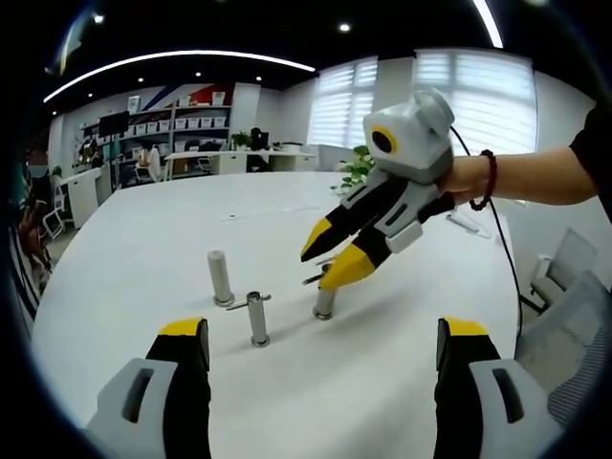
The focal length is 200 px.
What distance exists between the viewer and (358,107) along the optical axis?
9.810ft

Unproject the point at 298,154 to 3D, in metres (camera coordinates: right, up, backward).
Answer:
(-0.316, 1.275, -3.099)

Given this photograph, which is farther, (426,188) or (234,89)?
(234,89)

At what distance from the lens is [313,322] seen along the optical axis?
21.0cm

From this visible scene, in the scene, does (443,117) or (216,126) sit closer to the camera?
(443,117)

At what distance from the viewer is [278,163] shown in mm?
3542

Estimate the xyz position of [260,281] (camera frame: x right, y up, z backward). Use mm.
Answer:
(-78, -66, -262)

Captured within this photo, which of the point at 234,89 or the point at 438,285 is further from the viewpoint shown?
the point at 234,89

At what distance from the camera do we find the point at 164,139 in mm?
3377

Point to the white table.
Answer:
[115,286]

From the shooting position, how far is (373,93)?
261.2cm

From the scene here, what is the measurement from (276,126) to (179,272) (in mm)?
5828

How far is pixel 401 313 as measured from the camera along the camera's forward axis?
0.768ft

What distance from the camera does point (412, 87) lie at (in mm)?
2051

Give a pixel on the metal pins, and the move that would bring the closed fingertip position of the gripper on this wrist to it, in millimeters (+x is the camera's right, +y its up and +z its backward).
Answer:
(257, 318), offset (-55, -14, -40)

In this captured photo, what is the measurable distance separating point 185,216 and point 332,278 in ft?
1.399

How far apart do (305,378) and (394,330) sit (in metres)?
0.119

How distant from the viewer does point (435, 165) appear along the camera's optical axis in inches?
5.54

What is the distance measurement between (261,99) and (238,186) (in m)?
5.303
